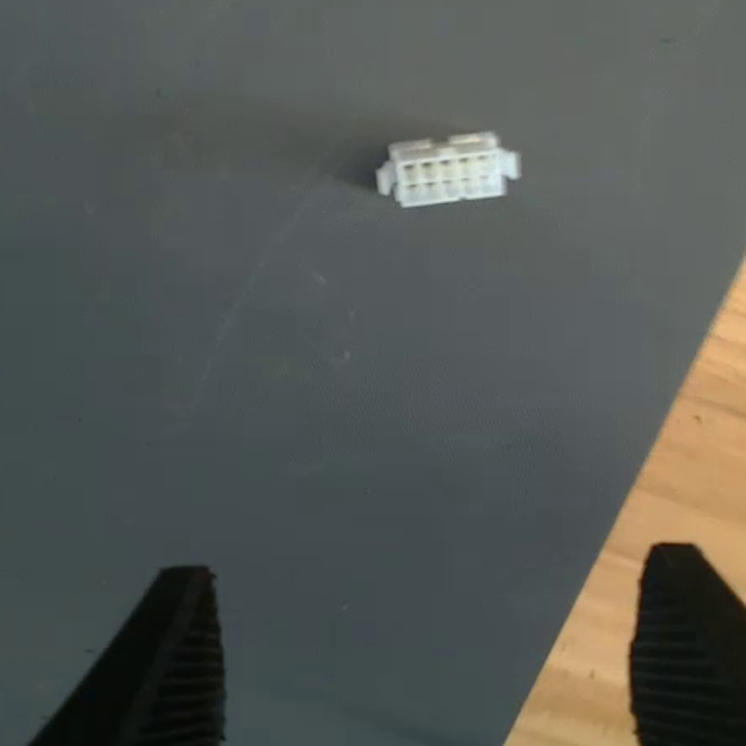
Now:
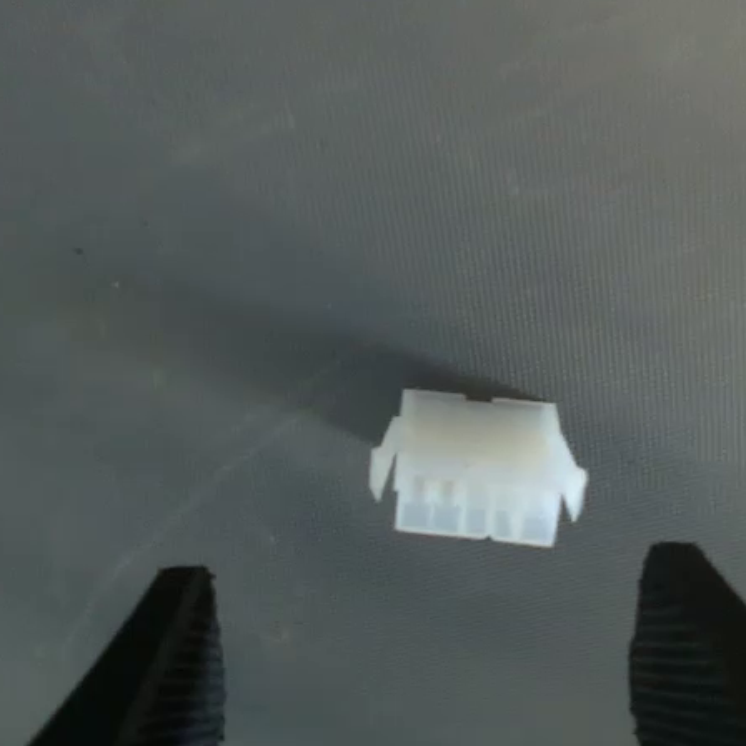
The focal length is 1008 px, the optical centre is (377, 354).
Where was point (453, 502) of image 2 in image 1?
[435, 180]
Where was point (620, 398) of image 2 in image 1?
[531, 117]
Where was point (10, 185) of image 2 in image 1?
[105, 56]
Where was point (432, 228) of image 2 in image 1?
[384, 23]
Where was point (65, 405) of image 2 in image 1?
[164, 210]
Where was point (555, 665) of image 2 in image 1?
[534, 331]
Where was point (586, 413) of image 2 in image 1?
[512, 133]
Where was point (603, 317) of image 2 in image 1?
[507, 60]
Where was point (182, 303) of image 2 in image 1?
[231, 116]
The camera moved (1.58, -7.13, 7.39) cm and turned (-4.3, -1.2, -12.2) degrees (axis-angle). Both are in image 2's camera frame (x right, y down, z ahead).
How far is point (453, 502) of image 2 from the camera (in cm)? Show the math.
Same point in image 1: (435, 180)
Lens distortion: small
Without the rotation = (435, 180) rotated by (4.3, 1.2, 12.2) degrees = (501, 120)
Parallax in y = 120 - 502 = -382 px
Pixels from centre = 120 - 354 = -234 px
Depth = (focal length * move down - pixels from centre * move ahead) / parallax = (1008 * (-7.13) - (-234) * 7.39) / (-382) = (-7187.04 - (-1729.26)) / (-382) = -5457.78 / (-382) = 14.3 cm
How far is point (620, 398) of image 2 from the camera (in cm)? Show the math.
Same point in image 1: (531, 117)
Lens distortion: small
Without the rotation = (531, 117) rotated by (4.3, 1.2, 12.2) degrees = (612, 76)
Parallax in y = 76 - 398 = -322 px
Pixels from centre = 76 - 354 = -278 px
Depth = (focal length * move down - pixels from centre * move ahead) / parallax = (1008 * (-7.13) - (-278) * 7.39) / (-322) = (-7187.04 - (-2054.42)) / (-322) = -5132.62 / (-322) = 15.9 cm
